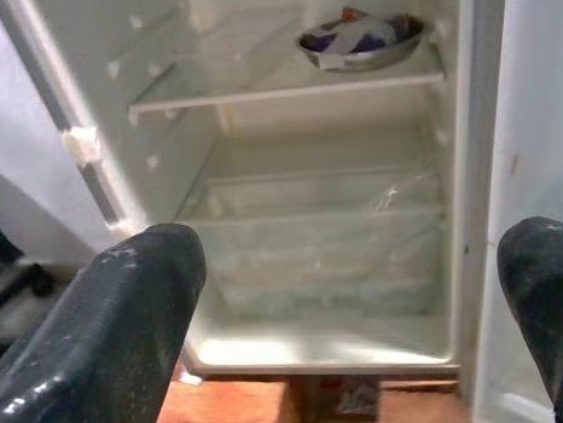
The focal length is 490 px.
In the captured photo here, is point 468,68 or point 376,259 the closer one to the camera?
point 468,68

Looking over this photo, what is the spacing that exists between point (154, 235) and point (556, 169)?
1.201 feet

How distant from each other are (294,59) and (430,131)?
295 millimetres

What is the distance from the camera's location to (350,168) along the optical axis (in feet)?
2.663

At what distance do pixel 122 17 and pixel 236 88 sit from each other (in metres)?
0.168

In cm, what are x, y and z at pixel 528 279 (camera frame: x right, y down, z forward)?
(4.4, 1.2, 8.6)

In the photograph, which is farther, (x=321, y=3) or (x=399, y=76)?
(x=321, y=3)

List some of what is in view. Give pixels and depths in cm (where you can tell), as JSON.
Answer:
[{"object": "metal bowl", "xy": [363, 40], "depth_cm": 58.7}, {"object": "glass shelf", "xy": [284, 83]}, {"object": "clear crisper drawer", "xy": [320, 241]}]

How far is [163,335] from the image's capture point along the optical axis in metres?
0.083

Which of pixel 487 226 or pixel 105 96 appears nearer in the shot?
pixel 487 226

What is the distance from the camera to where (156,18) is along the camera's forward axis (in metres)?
0.708

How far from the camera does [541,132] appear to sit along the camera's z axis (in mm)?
354

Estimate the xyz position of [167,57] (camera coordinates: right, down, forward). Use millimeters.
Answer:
(-164, -222, 734)

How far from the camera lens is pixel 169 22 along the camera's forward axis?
2.441ft

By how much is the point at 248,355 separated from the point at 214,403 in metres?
0.092

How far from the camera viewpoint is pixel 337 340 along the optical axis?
788mm

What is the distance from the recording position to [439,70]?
1.773ft

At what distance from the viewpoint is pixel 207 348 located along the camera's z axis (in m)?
0.815
